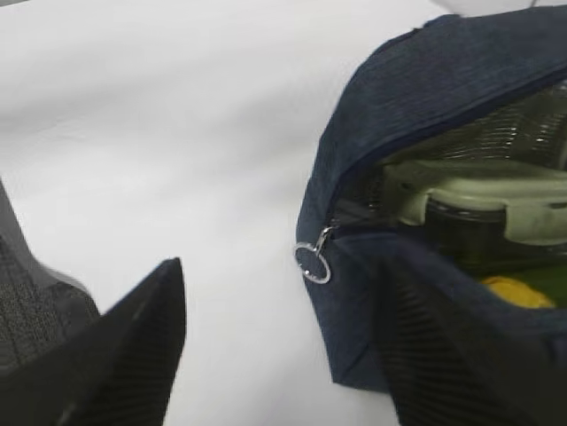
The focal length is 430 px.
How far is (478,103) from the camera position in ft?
0.658

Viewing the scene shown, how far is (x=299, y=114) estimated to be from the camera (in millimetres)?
465

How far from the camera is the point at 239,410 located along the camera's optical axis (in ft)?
0.896

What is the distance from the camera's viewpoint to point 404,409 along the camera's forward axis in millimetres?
104

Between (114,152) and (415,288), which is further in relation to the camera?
(114,152)

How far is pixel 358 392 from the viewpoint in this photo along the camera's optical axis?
0.282 metres

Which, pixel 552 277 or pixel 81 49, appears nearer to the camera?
pixel 552 277

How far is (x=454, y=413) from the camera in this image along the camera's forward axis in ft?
0.248

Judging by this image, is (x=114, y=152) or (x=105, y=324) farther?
(x=114, y=152)

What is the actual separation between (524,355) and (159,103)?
44.7 cm

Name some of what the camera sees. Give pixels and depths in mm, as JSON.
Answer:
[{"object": "table", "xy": [160, 124], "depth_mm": 444}]

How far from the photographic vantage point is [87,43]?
1.724 feet

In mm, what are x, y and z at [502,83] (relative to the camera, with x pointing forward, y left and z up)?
(202, -100, 52)

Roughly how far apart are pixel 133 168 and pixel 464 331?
0.370 meters

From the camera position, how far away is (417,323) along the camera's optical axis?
0.305 ft

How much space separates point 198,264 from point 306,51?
32.4 centimetres

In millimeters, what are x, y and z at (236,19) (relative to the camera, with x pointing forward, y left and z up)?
(586, 65, 237)

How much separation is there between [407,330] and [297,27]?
0.544 meters
